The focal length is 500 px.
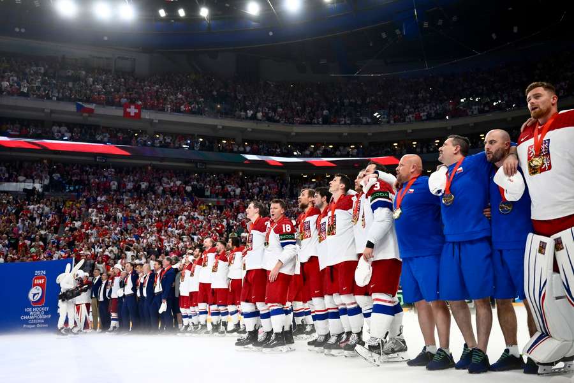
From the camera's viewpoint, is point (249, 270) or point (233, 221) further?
point (233, 221)

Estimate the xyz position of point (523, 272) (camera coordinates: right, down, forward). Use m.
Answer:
(1.96, 0.67, 4.11)

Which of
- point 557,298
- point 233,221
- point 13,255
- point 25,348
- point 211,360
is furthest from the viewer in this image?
point 233,221

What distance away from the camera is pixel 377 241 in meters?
5.36

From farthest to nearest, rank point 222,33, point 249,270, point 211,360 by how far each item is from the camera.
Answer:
point 222,33, point 249,270, point 211,360

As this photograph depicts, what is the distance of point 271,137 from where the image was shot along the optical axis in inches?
1511

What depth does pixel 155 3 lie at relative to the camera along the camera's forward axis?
3316cm

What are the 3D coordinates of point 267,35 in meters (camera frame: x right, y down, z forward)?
(-1.28, -10.27, 32.66)

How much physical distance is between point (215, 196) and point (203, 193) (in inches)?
34.6

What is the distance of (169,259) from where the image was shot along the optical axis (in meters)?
13.0

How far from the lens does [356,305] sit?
604cm

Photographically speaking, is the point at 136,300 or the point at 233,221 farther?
the point at 233,221

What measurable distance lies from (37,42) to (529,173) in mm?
38417

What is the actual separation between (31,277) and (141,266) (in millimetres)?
3767

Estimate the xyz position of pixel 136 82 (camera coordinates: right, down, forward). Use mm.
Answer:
(-10798, -7864, 35656)

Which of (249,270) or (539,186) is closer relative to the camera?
(539,186)

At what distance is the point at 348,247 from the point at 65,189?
26.1m

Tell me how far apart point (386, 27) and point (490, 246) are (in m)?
29.0

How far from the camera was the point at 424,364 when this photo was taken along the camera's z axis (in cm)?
486

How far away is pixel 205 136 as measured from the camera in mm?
36875

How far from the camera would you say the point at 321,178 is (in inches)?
1515

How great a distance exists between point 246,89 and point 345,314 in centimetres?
3398

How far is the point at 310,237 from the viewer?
24.1 ft
